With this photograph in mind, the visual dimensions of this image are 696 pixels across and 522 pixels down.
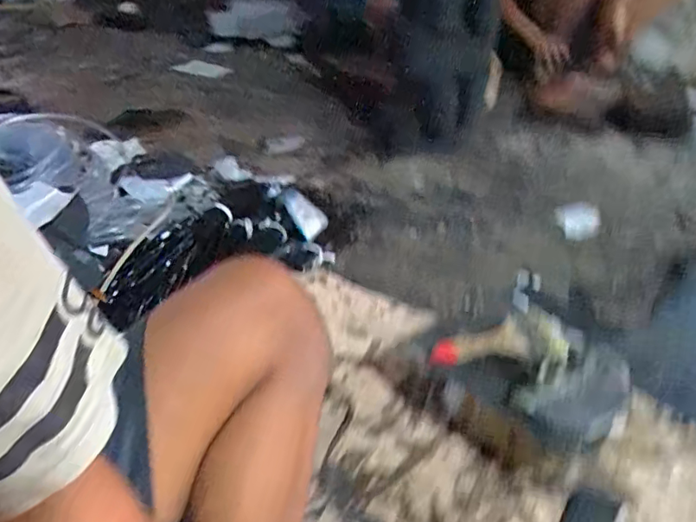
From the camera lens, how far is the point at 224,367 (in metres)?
0.429

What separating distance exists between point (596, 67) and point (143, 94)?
1.509m

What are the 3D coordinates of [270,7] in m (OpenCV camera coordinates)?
(-0.279, -0.903, 1.877)

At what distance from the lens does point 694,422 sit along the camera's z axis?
0.724 metres

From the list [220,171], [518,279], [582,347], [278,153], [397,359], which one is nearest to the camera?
[582,347]

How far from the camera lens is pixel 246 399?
42.0 cm

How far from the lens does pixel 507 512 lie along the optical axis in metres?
0.608

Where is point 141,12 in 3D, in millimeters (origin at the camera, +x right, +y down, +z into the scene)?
(-919, -1103, 2331)

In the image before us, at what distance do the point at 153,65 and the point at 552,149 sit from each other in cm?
145.4

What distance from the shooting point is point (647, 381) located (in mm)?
755

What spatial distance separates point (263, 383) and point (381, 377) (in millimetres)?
371

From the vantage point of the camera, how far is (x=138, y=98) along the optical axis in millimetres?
1708

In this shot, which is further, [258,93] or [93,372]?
[258,93]

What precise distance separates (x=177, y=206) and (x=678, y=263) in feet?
3.359

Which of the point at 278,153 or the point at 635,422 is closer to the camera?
the point at 635,422

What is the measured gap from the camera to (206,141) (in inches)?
55.95

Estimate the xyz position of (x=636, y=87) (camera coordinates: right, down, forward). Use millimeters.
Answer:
(1045, -628, 1937)

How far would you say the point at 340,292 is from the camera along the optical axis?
890mm

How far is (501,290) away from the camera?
1058 millimetres

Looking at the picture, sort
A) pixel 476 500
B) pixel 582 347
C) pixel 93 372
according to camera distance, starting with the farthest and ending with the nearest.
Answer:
pixel 582 347, pixel 476 500, pixel 93 372

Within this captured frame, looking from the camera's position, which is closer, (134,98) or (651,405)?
(651,405)

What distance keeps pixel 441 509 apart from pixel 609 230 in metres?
0.708

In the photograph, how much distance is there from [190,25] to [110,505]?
7.826ft
